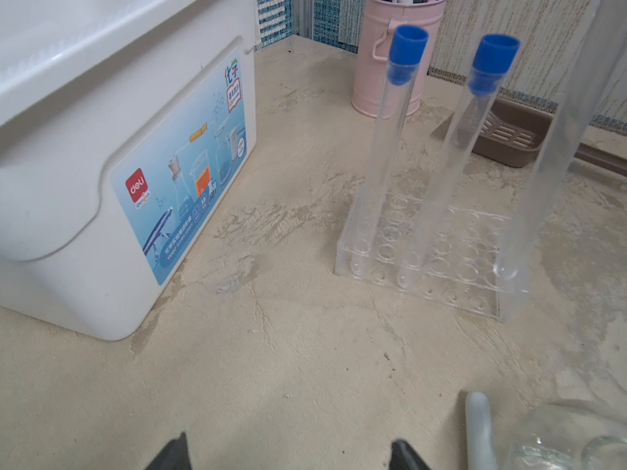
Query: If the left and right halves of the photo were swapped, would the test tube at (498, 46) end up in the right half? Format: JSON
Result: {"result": "no"}
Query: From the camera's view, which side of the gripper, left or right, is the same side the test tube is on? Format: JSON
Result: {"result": "right"}
